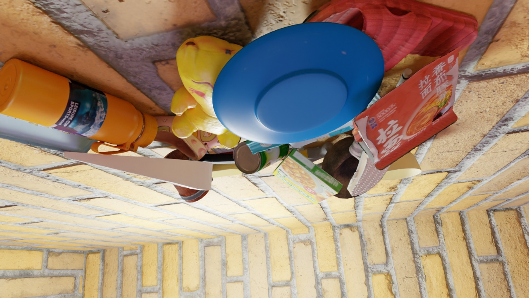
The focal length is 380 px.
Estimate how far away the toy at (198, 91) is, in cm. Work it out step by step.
Endpoints: (221, 38), (220, 144)
Actual size: about 15.2 cm
Size in pixels = sqrt((221 - 220)^2 + (144 - 38)^2) = 106 px
Distance from the camera = focal length * actual size / size in pixels = 380 * 15.2 / 106 = 54.5 cm
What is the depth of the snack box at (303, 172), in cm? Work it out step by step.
Endpoints: (283, 160), (331, 196)
Actual size: about 14.0 cm
Size in pixels = sqrt((331 - 283)^2 + (196 - 160)^2) = 60 px
Distance from the camera = focal length * actual size / size in pixels = 380 * 14.0 / 60 = 88.7 cm
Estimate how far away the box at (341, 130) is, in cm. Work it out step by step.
Endpoints: (248, 146), (380, 97)
Actual size: about 25.2 cm
Size in pixels = sqrt((380 - 248)^2 + (146 - 97)^2) = 141 px
Distance from the camera = focal length * actual size / size in pixels = 380 * 25.2 / 141 = 67.9 cm
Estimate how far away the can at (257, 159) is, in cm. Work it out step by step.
Endpoints: (233, 150), (287, 154)
Actual size: about 11.2 cm
Size in pixels = sqrt((287 - 233)^2 + (154 - 150)^2) = 54 px
Distance from the camera = focal length * actual size / size in pixels = 380 * 11.2 / 54 = 78.8 cm
